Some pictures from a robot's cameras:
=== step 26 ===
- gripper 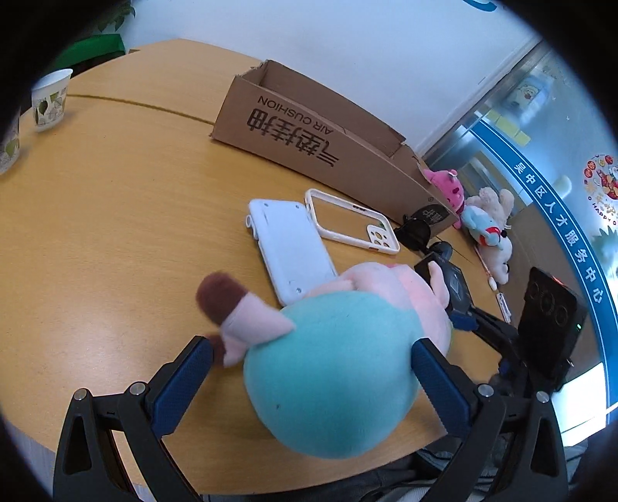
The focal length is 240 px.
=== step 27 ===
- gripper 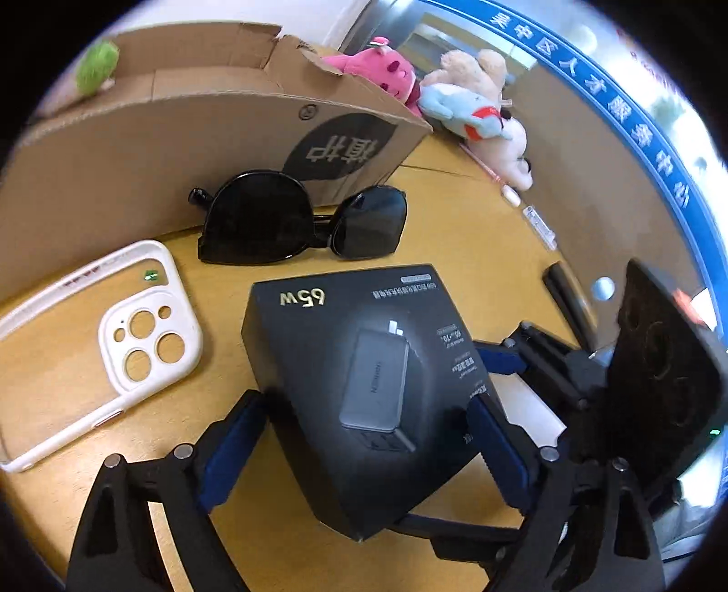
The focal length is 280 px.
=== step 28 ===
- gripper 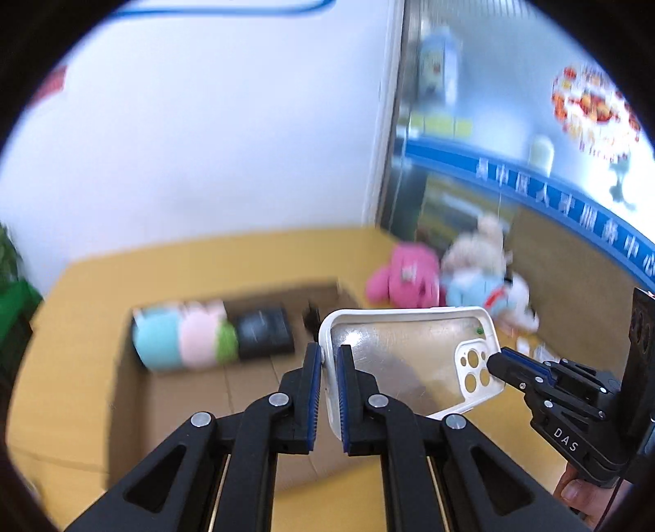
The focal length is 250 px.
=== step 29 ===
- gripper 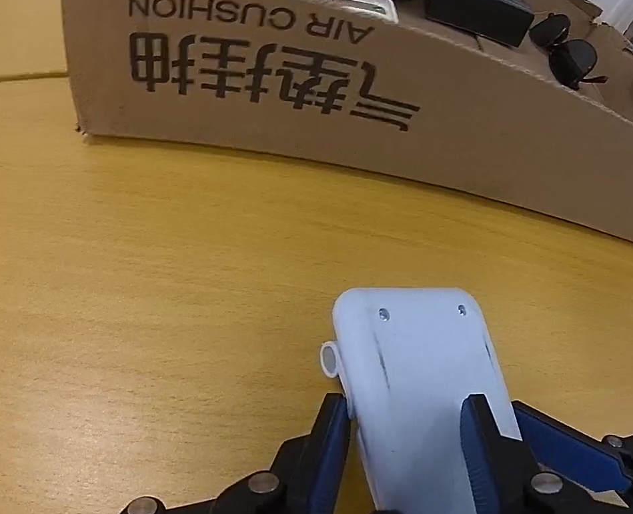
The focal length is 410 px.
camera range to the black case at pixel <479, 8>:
314 mm
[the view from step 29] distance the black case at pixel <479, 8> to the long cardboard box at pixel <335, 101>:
264 mm
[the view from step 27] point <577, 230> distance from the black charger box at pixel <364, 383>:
674 mm
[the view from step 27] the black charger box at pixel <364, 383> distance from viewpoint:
99 mm
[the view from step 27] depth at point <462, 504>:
136 mm
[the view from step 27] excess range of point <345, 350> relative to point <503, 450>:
26 mm
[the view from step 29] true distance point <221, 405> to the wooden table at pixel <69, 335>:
67 mm
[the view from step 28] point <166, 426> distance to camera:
272 mm
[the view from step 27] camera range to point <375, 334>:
110 mm
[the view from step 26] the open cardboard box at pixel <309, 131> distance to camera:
264 mm
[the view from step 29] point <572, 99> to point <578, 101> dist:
3 mm
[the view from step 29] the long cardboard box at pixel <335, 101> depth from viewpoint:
165 mm
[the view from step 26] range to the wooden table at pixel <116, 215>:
161 mm
